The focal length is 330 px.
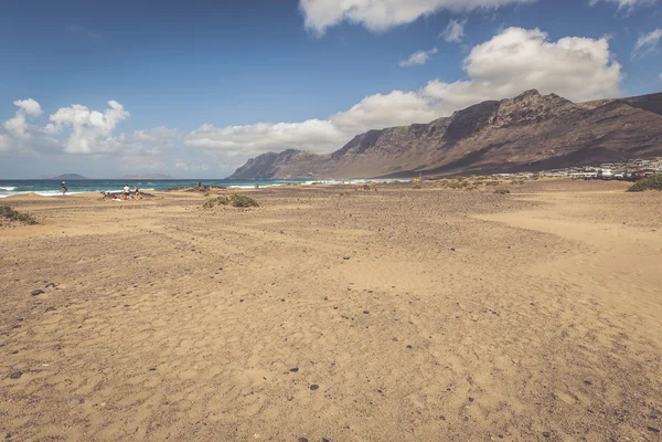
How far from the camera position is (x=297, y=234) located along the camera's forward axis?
14.7 m

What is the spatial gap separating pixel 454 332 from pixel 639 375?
235 centimetres

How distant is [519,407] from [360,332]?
250 cm

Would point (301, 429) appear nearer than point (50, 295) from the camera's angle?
Yes

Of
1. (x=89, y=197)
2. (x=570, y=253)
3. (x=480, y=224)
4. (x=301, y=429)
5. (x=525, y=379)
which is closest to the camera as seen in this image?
(x=301, y=429)

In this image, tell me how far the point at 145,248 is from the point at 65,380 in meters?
8.46

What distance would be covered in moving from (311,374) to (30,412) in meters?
3.16

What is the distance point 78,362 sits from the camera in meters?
4.65

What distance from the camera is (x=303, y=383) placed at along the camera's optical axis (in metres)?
4.27

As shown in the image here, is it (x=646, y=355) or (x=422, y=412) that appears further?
(x=646, y=355)

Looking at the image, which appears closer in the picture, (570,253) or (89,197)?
(570,253)

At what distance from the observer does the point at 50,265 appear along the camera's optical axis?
9.52m

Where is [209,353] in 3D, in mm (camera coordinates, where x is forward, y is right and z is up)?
(4980, -1832, -1981)

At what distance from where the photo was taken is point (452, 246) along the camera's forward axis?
12039 millimetres

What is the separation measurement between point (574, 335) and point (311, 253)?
741 cm

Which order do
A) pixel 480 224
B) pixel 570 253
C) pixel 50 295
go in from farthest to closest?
1. pixel 480 224
2. pixel 570 253
3. pixel 50 295

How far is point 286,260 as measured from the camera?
10.4 metres

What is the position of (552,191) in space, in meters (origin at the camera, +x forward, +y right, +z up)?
(40.34, 26.93, 3.56)

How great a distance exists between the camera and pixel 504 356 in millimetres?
4879

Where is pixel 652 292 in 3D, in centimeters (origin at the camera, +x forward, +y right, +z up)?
(740, 718, -159)

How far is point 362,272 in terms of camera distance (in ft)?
29.8

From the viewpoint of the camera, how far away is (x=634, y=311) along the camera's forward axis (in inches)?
253

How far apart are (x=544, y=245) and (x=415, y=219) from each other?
7.91 meters
